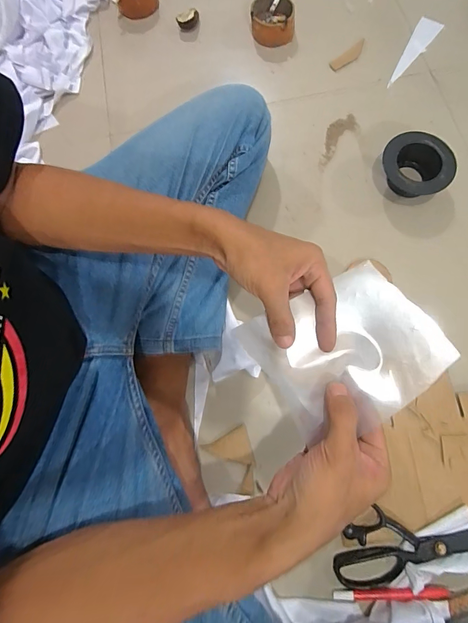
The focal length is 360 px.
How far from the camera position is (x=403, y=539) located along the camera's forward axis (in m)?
0.465

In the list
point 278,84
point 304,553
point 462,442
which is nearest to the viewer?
point 304,553

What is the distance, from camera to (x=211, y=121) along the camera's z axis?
0.449 m

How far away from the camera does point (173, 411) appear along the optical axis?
0.490 m

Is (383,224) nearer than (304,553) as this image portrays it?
No

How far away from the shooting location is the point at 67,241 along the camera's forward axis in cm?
36.5

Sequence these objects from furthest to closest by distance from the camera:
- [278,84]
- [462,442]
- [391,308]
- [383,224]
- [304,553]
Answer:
[278,84] > [383,224] > [462,442] > [391,308] > [304,553]

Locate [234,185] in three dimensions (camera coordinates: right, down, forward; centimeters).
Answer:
(0.2, -18.0, 47.3)

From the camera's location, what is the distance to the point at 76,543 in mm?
346

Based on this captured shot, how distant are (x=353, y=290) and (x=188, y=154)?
10.97 inches

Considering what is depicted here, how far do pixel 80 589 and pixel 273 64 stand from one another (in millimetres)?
769

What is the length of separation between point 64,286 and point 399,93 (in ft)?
2.048

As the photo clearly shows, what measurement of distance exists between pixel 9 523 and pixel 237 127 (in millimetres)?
490

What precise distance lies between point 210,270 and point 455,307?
1.196 ft

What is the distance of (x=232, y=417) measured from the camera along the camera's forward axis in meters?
0.516

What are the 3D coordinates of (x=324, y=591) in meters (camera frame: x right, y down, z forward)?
(0.112, 0.320, 0.476)

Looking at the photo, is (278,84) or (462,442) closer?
(462,442)

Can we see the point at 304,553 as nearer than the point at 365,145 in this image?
Yes

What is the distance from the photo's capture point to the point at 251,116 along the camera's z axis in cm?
45.5

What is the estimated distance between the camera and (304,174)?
550 millimetres

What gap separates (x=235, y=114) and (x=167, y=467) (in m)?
0.437

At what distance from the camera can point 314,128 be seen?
573 mm

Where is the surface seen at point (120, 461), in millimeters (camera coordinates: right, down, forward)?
(-111, 144, 407)
